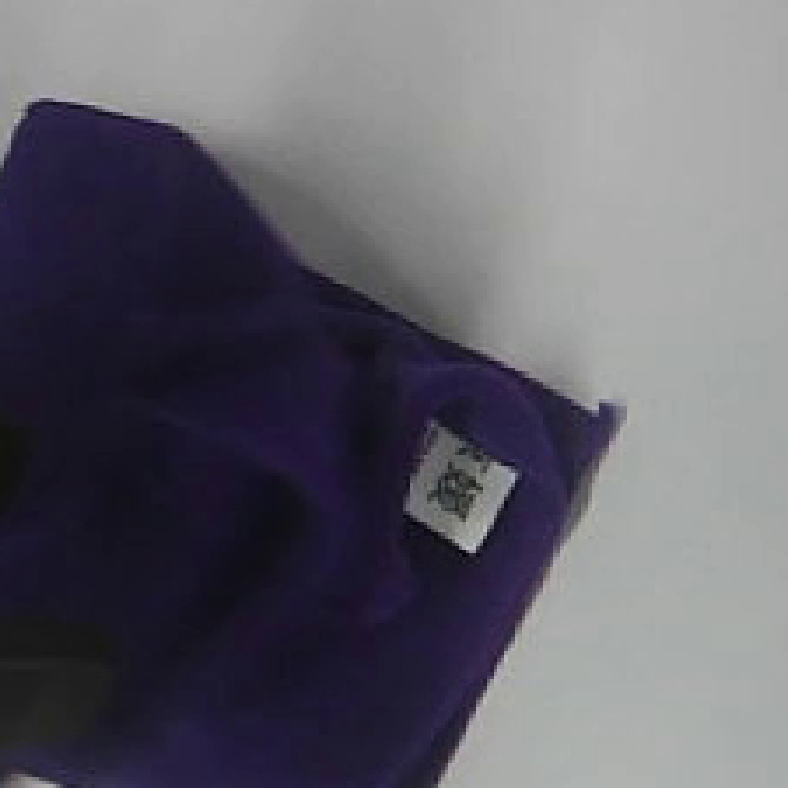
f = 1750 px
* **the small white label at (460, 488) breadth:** 2.0cm
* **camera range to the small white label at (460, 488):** 37.9cm
